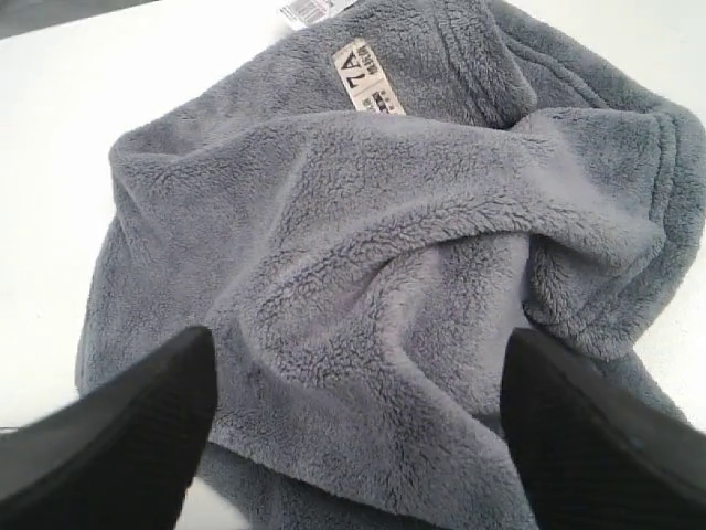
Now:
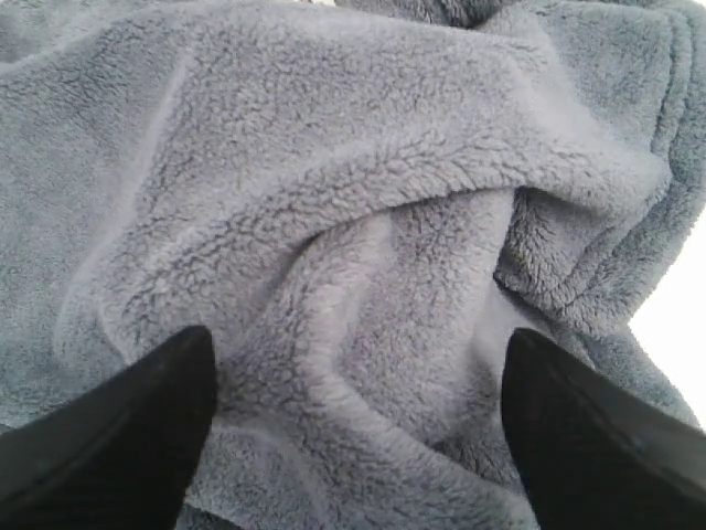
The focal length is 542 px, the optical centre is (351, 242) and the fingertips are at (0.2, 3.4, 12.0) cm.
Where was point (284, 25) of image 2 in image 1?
[370, 128]
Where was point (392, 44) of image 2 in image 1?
[441, 139]
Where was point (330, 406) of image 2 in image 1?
[398, 366]
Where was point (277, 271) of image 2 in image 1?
[361, 286]
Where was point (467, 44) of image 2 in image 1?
[492, 138]
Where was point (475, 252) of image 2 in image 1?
[497, 275]
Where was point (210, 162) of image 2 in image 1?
[319, 216]
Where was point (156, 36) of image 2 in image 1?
[284, 136]
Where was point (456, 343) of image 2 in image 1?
[483, 338]
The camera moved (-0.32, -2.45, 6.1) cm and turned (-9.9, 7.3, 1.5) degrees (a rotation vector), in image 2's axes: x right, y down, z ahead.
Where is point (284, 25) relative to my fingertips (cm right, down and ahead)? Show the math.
Match in image 1: (370, 128)
Lens distortion: small, but the point shifts too little to triangulate reliably
Depth ≈ 14.1 cm
Right of the camera = (x - centre x) * depth / focal length = (284 - 351) * 14.1 / 542 = -1.7 cm
Down from the camera = (y - centre y) * depth / focal length = (25 - 242) * 14.1 / 542 = -5.6 cm
From the fingertips = (right, down, depth) - fingertips = (-1.7, -5.6, 14.1) - (0.2, 3.4, 12.0) = (-1.9, -9.0, 2.1) cm
Between the fingers? no
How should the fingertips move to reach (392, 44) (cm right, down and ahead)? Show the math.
Match in image 1: (441, 139)
Lens distortion: small
Without the rotation = (441, 139) rotated by (9.9, -7.3, -1.5) degrees = (370, 38)
Disparity in x = 370 - 392 = -22 px
Pixels from centre = 370 - 351 = 19 px
Depth = (focal length * move right - pixels from centre * move ahead) / disparity = (542 * (-0.32) - 19 * 6.1) / (-22) = (-173.44 - 115.9) / (-22) = -289.34 / (-22) = 13.2 cm
Right of the camera = (x - centre x) * depth / focal length = (392 - 351) * 13.2 / 542 = 1.0 cm
Down from the camera = (y - centre y) * depth / focal length = (44 - 242) * 13.2 / 542 = -4.8 cm
From the fingertips = (right, down, depth) - fingertips = (1.0, -4.8, 13.2) - (0.2, 3.4, 12.0) = (0.8, -8.2, 1.2) cm
Between the fingers? no
